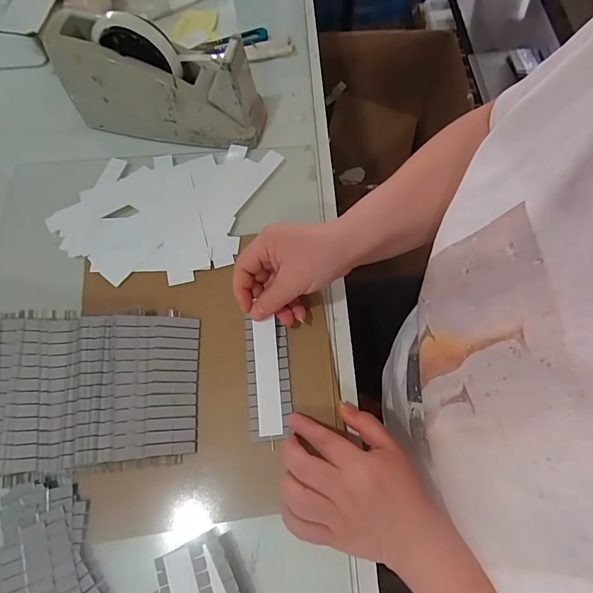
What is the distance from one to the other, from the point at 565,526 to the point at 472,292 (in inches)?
5.73

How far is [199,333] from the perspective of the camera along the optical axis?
0.40m

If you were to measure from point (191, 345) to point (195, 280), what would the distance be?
0.228 feet

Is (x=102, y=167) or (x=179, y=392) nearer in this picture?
(x=179, y=392)

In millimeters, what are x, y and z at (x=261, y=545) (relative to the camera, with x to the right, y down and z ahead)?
(-29, 210, 332)

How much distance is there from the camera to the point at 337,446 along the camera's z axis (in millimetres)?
323

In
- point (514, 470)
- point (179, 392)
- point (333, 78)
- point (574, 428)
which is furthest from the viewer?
point (333, 78)

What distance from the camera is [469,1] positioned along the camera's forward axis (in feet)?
3.81

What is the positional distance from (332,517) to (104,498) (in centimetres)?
19.8

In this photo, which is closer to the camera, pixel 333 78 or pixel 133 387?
pixel 133 387

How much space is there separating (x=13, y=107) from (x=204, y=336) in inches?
19.87

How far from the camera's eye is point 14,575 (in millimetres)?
320

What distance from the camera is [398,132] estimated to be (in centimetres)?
111.7

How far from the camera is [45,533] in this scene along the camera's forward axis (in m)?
0.33

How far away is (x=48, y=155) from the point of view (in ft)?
2.29

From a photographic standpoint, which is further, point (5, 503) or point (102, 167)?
point (102, 167)

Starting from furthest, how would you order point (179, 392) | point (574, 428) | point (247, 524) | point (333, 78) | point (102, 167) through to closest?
1. point (333, 78)
2. point (102, 167)
3. point (179, 392)
4. point (247, 524)
5. point (574, 428)

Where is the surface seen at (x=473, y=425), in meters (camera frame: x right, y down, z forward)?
(0.117, 0.086, 0.257)

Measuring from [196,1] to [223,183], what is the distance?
320 mm

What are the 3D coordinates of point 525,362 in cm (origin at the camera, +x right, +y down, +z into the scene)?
(13.5, 4.0, 23.2)

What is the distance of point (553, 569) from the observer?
203mm

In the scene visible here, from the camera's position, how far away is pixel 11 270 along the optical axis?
444mm

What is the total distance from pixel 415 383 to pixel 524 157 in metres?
0.22
